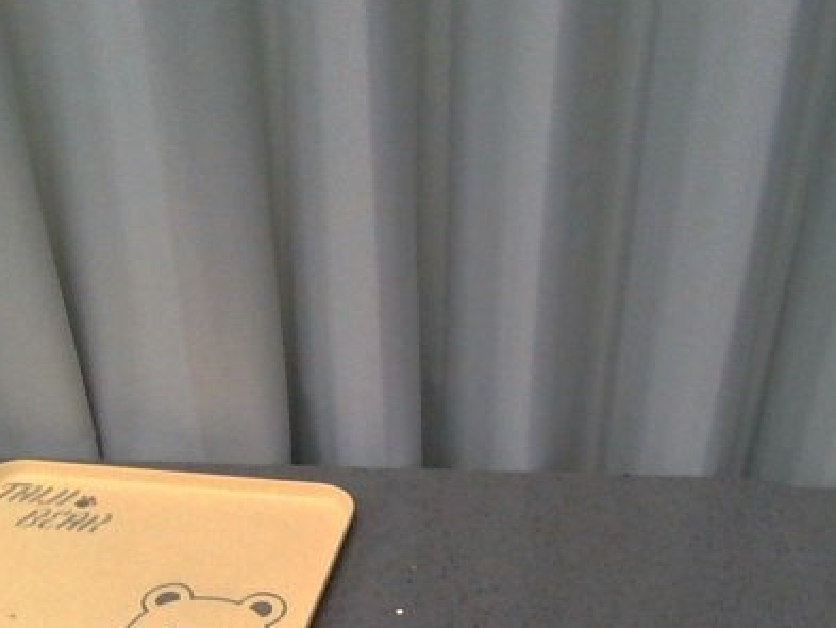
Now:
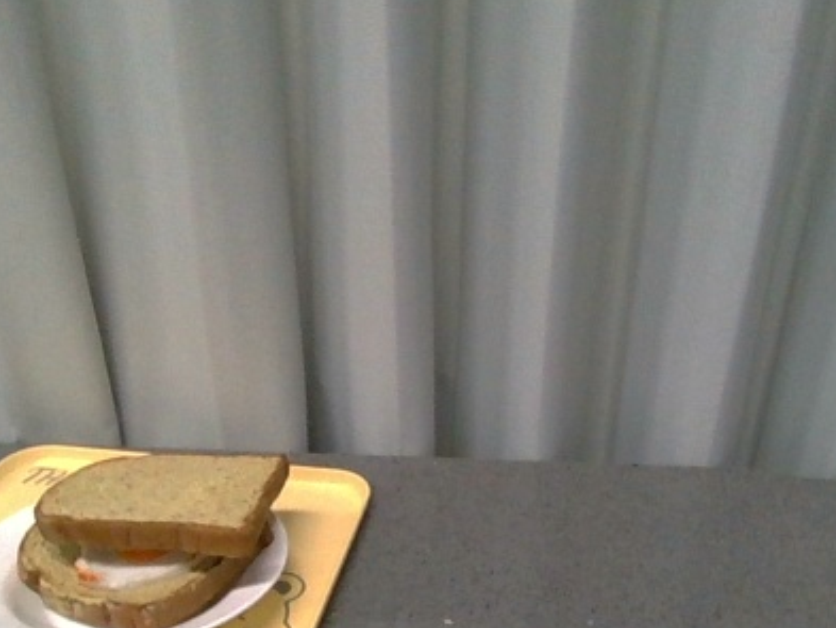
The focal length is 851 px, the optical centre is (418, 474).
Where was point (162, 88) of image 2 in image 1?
[134, 91]
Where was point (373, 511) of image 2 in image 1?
[357, 527]
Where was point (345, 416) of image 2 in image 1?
[329, 426]
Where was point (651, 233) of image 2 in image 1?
[642, 237]
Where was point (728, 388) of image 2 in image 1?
[722, 396]
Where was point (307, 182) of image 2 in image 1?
[287, 186]
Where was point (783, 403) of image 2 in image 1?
[778, 410]
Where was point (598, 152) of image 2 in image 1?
[587, 154]
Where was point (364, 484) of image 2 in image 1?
[348, 498]
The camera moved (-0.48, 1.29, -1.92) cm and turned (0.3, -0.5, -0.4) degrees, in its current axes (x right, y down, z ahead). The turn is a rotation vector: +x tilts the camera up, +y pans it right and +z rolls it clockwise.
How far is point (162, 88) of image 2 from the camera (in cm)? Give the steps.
In image 1: (134, 91)
Lens distortion: small
Corrected for the turn = (134, 91) rotated by (-0.3, 0.5, 0.4) degrees = (146, 95)
Parallax in x = 146 - 162 = -16 px
Pixels from centre = 146 - 418 = -272 px
Depth = (focal length × move right - pixels from centre × move ahead) / parallax = (851 × (-0.48) - (-272) × (-1.92)) / (-16) = (-408.48 - 522.24) / (-16) = -930.72 / (-16) = 58.2 cm
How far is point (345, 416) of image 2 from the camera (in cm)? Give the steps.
In image 1: (329, 426)
Lens distortion: small
Corrected for the turn = (329, 426) rotated by (-0.3, 0.5, 0.4) degrees = (337, 430)
Parallax in y = 430 - 416 = 14 px
Pixels from centre = 430 - 474 = -44 px
Depth = (focal length × move down - pixels from centre × move ahead) / parallax = (851 × 1.29 - (-44) × (-1.92)) / 14 = (1097.79 - 84.48) / 14 = 1013.31 / 14 = 72.4 cm
